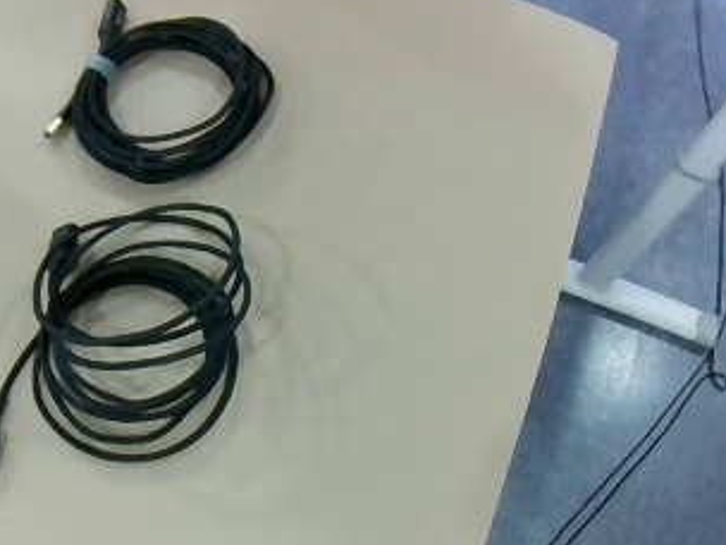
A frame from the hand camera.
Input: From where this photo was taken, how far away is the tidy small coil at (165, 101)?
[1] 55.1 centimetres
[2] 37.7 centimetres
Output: [1]
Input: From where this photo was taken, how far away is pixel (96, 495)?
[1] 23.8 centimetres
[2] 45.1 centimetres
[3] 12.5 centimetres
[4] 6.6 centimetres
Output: [2]
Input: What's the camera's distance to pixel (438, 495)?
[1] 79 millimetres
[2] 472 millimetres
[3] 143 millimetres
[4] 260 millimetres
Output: [2]
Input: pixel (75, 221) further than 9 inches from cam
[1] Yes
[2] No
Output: [1]
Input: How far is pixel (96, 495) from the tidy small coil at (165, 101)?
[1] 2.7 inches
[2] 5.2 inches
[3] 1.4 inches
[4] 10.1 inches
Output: [4]
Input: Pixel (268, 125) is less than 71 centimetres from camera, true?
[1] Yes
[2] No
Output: [1]
